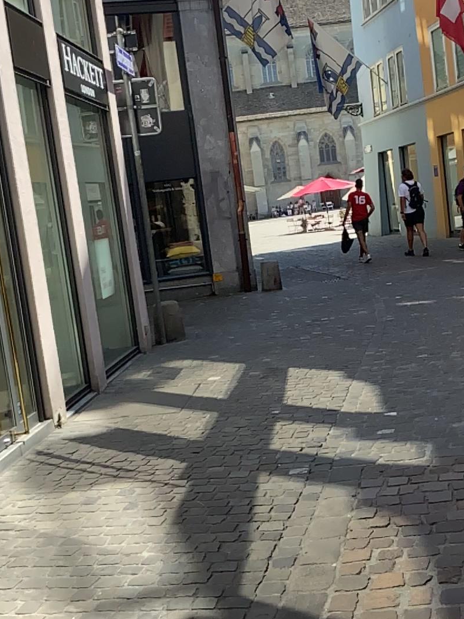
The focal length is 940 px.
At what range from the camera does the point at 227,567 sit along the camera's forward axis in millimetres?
3448

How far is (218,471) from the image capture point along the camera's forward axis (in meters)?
4.66

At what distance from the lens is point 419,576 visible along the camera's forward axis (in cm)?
308

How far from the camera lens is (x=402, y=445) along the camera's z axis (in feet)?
15.3

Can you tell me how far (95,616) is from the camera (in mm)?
3165

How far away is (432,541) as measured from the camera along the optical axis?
3.36 meters

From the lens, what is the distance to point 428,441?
15.3 feet

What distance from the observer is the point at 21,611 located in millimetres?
3264

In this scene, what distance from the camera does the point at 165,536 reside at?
385cm
